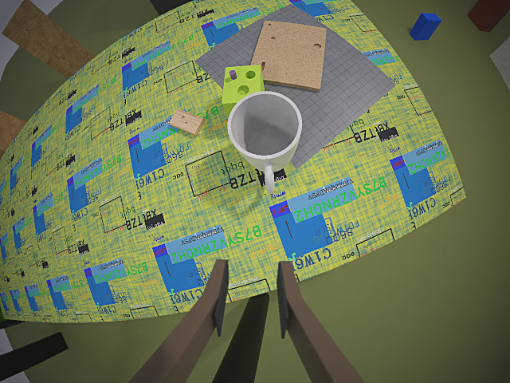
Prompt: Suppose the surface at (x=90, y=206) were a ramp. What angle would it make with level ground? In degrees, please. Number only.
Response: 0

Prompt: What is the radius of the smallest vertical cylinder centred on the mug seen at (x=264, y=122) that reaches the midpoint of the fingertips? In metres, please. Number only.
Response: 0.141

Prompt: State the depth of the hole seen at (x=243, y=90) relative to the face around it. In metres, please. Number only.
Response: 0.010

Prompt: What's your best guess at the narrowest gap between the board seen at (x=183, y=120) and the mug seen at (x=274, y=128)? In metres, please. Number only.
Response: 0.092

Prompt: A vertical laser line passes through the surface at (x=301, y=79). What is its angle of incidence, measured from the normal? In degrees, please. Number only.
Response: 0

